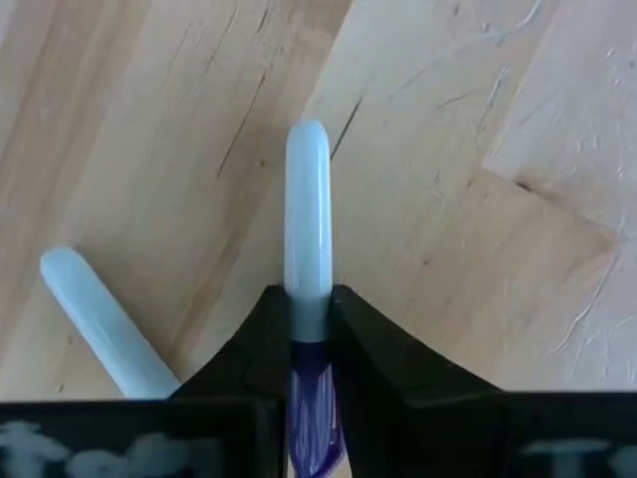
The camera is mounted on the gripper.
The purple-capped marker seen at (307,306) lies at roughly 95 mm from the camera.
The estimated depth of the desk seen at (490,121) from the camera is 104 mm.
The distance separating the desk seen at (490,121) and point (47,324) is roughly 113 mm.
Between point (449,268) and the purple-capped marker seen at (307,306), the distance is 36 mm.
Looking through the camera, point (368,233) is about 103 mm away.
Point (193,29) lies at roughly 93 mm from the camera.
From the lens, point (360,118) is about 100 mm away.
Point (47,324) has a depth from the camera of 94 mm.
